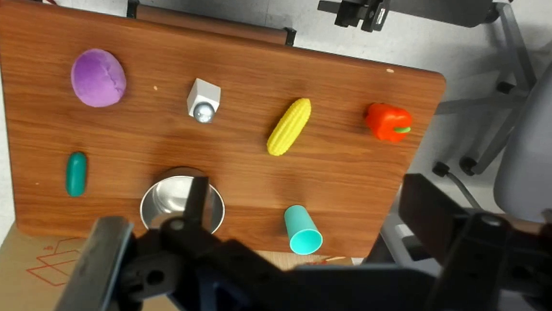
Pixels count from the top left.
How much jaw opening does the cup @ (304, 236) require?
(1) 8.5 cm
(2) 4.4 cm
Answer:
2
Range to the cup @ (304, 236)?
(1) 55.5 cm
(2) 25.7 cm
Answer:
1
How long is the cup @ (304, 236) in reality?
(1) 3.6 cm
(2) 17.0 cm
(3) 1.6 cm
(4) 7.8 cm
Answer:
4
